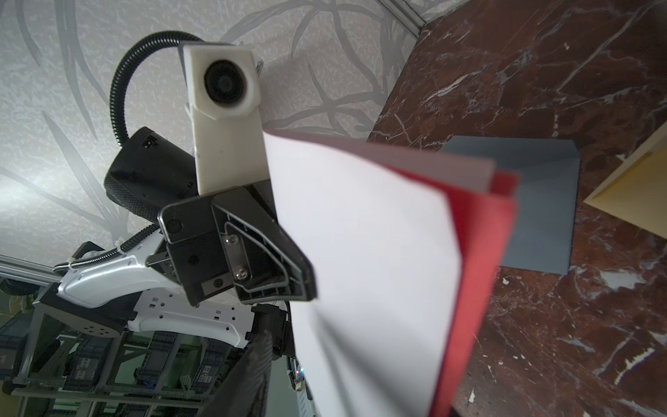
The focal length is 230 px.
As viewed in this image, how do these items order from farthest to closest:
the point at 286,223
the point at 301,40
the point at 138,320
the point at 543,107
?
1. the point at 301,40
2. the point at 138,320
3. the point at 543,107
4. the point at 286,223

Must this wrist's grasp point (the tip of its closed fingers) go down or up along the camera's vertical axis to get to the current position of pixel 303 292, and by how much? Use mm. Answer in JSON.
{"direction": "up", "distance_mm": 20}

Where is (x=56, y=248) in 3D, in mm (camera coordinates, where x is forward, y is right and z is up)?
(641, -742, -99)

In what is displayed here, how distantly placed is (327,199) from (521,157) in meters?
0.31

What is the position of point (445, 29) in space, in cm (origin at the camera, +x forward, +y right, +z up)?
(52.1, 26.5, 37.7)

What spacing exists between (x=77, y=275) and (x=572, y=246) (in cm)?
53.7

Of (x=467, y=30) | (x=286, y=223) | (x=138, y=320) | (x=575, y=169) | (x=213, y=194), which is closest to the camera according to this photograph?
(x=286, y=223)

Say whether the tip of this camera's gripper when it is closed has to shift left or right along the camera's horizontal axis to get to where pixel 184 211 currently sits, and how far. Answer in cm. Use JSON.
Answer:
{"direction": "left", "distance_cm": 8.0}

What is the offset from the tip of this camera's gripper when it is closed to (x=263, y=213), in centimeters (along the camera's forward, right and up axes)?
(2.4, -3.3, 4.9)

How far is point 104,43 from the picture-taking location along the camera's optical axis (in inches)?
21.21

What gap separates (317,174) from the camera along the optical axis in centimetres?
6.2

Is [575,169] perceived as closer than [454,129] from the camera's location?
Yes

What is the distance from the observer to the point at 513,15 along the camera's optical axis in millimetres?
362

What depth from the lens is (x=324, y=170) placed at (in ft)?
0.19

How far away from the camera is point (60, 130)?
22.35 inches

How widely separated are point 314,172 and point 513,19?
49.6 centimetres

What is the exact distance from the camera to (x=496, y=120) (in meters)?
0.32

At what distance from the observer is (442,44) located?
508mm

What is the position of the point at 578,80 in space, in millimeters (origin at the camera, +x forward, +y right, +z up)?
(254, 275, 132)

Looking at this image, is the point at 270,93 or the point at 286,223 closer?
the point at 286,223

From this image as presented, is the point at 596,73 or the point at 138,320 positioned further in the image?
the point at 138,320

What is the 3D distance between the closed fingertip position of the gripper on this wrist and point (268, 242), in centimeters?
4.7

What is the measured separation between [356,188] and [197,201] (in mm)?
116

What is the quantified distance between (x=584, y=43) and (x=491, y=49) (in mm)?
136

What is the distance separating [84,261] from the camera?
0.983 ft

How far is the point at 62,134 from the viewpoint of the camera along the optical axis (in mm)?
571

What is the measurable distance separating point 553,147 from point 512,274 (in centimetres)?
12.8
